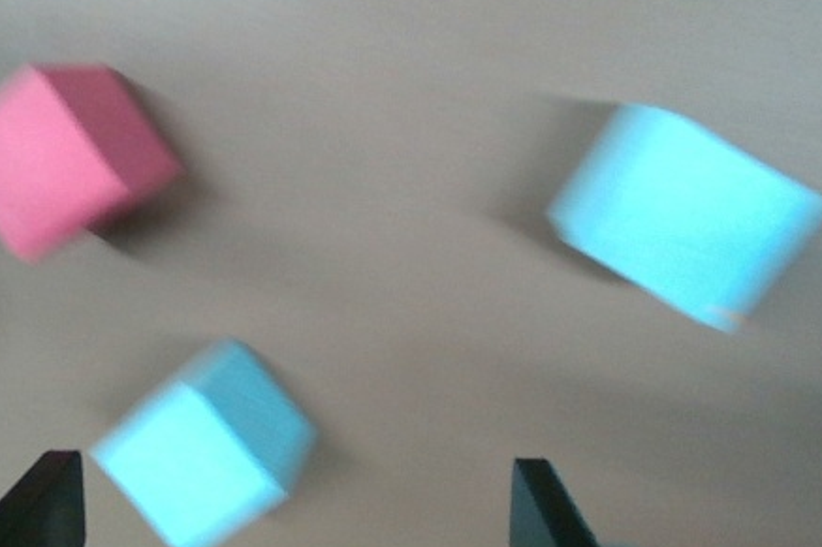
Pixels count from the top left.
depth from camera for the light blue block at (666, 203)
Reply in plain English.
0.260 meters.
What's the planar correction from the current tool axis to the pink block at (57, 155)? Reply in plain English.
It's 0.105 meters left and 0.077 meters up in the gripper's frame.
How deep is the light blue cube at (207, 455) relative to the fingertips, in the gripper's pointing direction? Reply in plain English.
About 0.143 meters.
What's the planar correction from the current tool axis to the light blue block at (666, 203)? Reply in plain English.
Move 0.126 meters right and 0.060 meters up.
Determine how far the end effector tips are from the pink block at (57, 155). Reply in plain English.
About 0.188 meters.
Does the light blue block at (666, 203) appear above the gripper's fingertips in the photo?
Yes.
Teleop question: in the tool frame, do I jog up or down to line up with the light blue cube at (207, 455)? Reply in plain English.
You'd move down.
